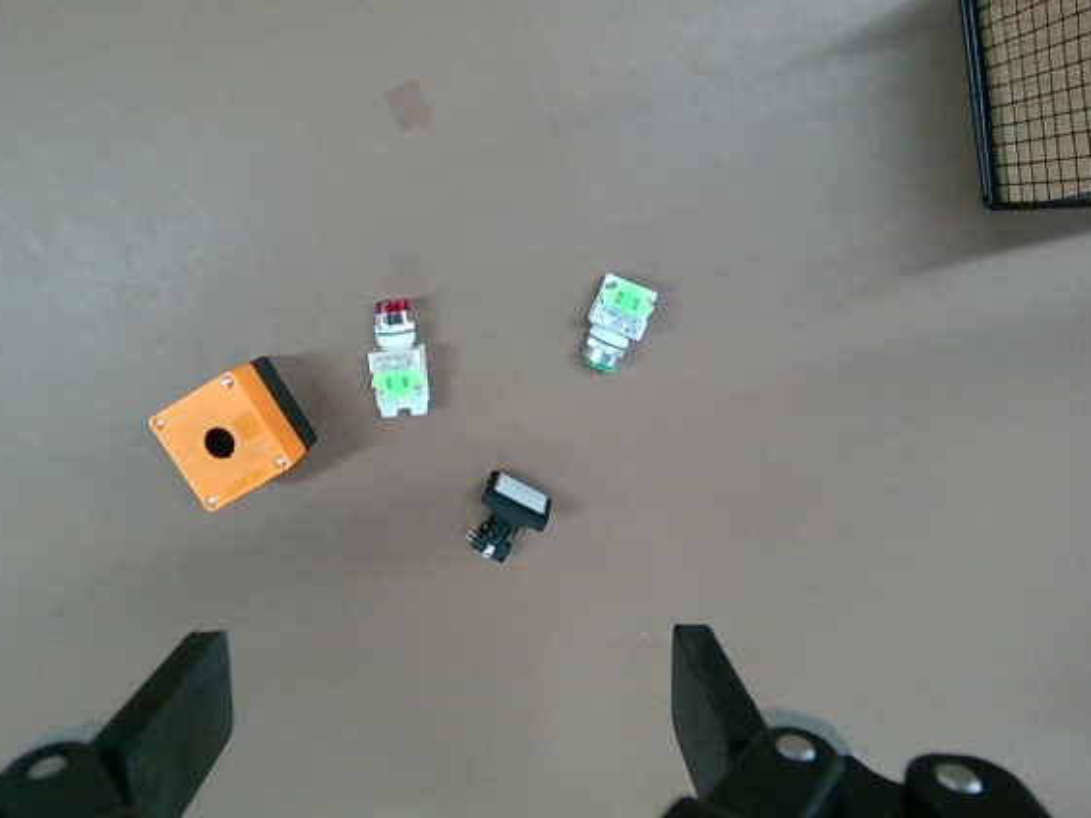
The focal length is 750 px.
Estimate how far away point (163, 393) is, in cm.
56.7
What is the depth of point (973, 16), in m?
0.490
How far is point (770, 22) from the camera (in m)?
0.500
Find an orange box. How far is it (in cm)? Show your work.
Pixel: (236, 432)
Edge pixels: (179, 467), (293, 398)
Apparent span = √((293 - 179)² + (467 - 398)²) = 133 px
Physical span ≈ 9.0 cm
Distance from the camera = focal length × physical span / apparent span = 750 × 9.0 / 133 = 50.8 cm
